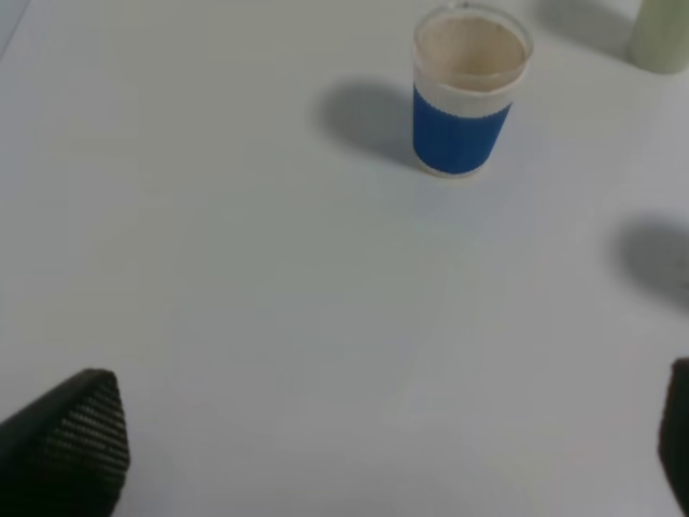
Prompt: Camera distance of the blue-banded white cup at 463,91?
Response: 14.0in or so.

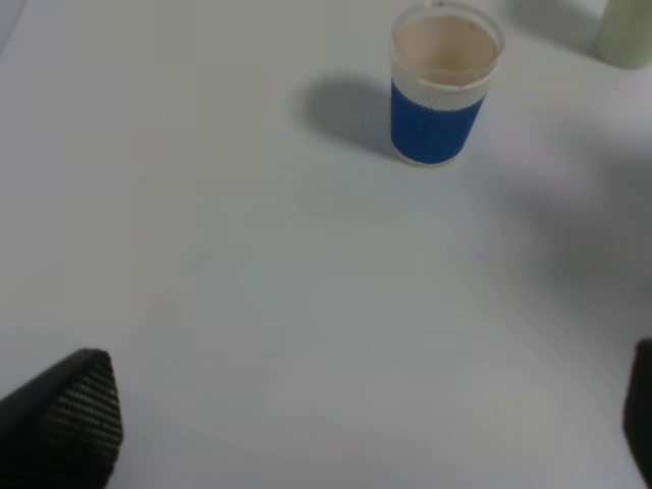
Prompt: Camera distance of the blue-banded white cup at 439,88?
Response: 13.8in or so.

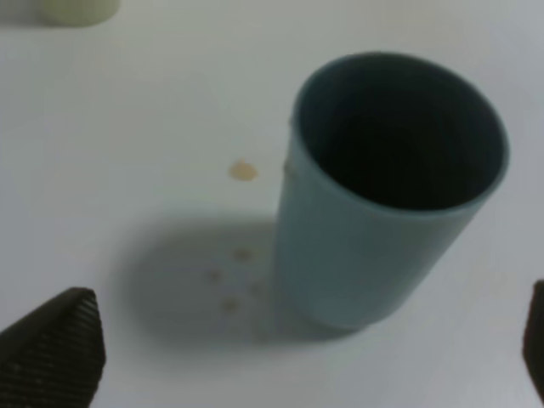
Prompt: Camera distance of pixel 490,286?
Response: 10.0in or so.

